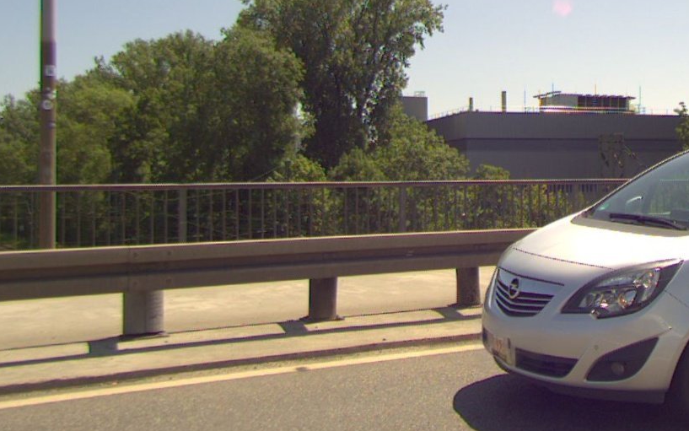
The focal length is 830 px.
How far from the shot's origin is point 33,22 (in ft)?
29.6

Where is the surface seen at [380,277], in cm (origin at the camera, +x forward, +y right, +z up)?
(861, 40, -60)

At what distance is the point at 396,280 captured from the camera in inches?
334

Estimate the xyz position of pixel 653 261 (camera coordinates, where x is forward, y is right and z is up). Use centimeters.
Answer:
(438, 169, -26)

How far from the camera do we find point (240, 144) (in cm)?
8297

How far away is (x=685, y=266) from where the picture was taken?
4386mm

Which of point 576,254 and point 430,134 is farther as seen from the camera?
point 430,134

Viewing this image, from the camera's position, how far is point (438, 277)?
839 cm

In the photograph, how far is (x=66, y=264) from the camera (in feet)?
20.0

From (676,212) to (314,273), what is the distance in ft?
9.97

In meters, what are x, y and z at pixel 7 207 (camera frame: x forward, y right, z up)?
(8.74, -3.11, 0.10)

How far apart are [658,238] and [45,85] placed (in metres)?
6.67

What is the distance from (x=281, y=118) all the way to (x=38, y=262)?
253 feet

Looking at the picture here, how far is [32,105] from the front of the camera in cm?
898

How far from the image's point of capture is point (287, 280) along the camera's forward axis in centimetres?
851

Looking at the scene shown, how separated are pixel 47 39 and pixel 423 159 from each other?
166ft

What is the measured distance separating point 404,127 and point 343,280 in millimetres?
56782

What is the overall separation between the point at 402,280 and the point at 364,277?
0.38 m

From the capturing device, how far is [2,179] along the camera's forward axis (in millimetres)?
8718
